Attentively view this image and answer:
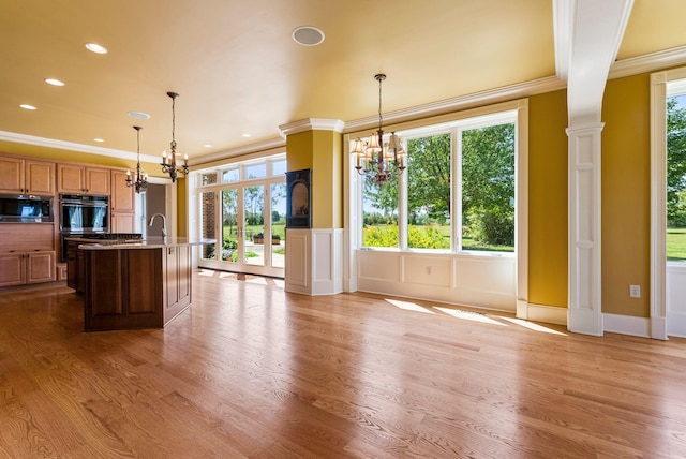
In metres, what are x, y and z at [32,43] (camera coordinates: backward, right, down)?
(-2.99, -2.91, -1.75)

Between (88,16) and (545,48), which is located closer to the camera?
(88,16)

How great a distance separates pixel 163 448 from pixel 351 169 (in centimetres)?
464

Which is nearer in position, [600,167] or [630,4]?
[630,4]

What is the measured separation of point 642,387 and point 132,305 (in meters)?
4.74

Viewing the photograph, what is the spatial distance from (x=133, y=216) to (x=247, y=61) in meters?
5.44

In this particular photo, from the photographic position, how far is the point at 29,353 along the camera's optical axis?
9.52 feet

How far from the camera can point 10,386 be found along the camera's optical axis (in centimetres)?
230

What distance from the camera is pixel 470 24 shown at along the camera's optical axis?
2732 millimetres

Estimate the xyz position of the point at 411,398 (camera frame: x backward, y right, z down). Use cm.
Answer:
(-217, 46, 115)

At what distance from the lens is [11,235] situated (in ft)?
18.1

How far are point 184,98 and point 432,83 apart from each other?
3.26 m

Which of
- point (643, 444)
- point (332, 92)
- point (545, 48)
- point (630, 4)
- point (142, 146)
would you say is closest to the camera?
point (643, 444)

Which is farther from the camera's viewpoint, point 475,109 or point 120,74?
point 475,109

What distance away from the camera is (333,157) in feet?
18.0

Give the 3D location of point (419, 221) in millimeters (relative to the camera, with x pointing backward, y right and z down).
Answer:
(-5168, 1243, -130)

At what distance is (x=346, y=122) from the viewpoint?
215 inches

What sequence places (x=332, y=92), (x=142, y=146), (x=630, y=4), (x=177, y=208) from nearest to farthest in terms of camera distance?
1. (x=630, y=4)
2. (x=332, y=92)
3. (x=142, y=146)
4. (x=177, y=208)

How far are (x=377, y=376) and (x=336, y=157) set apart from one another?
3912mm

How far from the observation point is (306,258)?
5.47 metres

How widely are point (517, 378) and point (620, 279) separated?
2.05 meters

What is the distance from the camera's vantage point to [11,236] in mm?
5504

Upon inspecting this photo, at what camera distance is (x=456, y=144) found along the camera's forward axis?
479 centimetres
